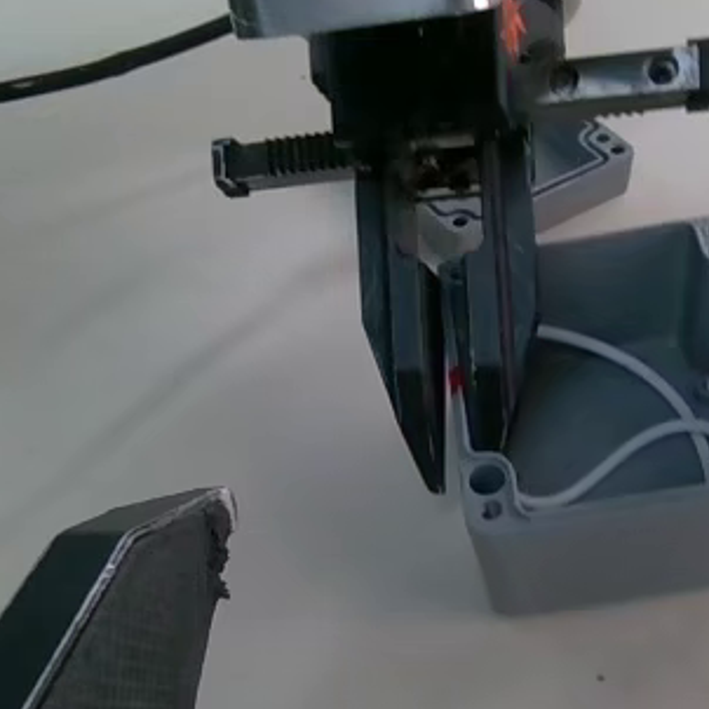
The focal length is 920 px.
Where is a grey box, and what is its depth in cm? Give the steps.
Pixel: (670, 292)
Opposite edges: (605, 239), (662, 593)
Apparent size = √((662 − 605)² + (593 − 239)²) = 359 px
Actual size ≈ 8.2 cm
Depth = focal length × actual size / apparent size = 920 × 8.2 / 359 = 21.0 cm
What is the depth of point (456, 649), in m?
0.210
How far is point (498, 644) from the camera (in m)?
0.211
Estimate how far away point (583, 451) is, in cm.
21.2
